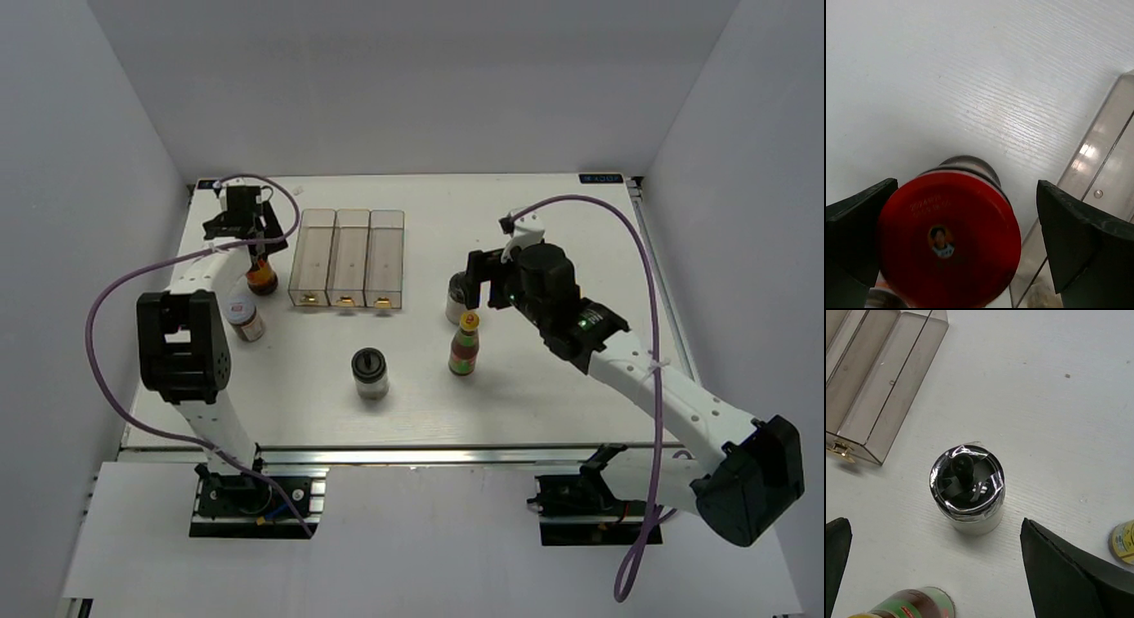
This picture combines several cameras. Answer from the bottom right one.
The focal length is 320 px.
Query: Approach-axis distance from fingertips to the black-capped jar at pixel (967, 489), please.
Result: 8.1 cm
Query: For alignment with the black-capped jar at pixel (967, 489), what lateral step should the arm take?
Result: 2.1 cm to the right
